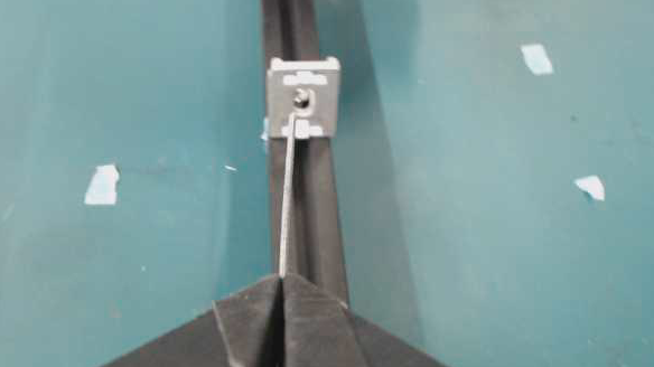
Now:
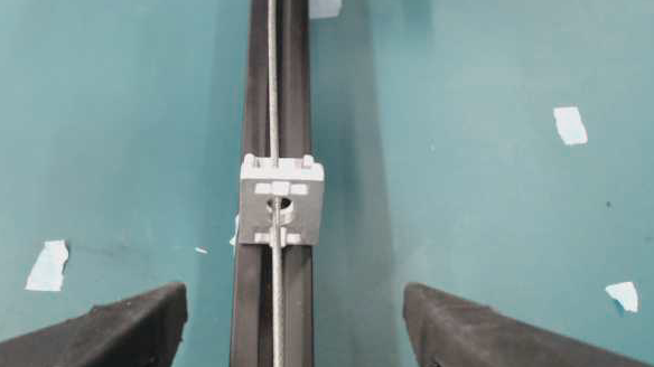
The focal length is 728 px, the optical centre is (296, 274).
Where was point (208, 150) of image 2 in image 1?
[229, 91]
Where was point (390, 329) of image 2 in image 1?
[396, 220]
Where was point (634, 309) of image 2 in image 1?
[601, 198]
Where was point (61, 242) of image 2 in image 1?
[111, 166]
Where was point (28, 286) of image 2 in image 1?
[86, 202]
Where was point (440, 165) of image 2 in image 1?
[428, 94]
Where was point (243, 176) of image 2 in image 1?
[272, 70]
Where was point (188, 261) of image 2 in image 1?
[220, 177]
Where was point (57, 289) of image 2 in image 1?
[112, 202]
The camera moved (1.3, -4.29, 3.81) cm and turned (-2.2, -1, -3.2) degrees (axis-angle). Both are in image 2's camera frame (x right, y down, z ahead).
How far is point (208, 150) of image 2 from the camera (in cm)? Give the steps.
In image 1: (229, 91)
Lens distortion: small
Without the rotation = (229, 91) rotated by (2.2, 1, 3.2) degrees = (252, 58)
Parallax in y = 58 − 150 = -92 px
Pixels from centre = 58 − 274 = -216 px
Depth = (focal length × move down − pixels from centre × move ahead) / parallax = (728 × (-4.29) − (-216) × 3.81) / (-92) = (-3123.12 − (-822.96)) / (-92) = -2300.16 / (-92) = 25.0 cm
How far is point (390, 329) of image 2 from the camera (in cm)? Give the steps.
In image 1: (396, 220)
Lens distortion: small
Without the rotation = (396, 220) rotated by (2.2, 1, 3.2) degrees = (413, 198)
Parallax in y = 198 − 329 = -131 px
Pixels from centre = 198 − 274 = -76 px
Depth = (focal length × move down − pixels from centre × move ahead) / parallax = (728 × (-4.29) − (-76) × 3.81) / (-131) = (-3123.12 − (-289.56)) / (-131) = -2833.56 / (-131) = 21.6 cm
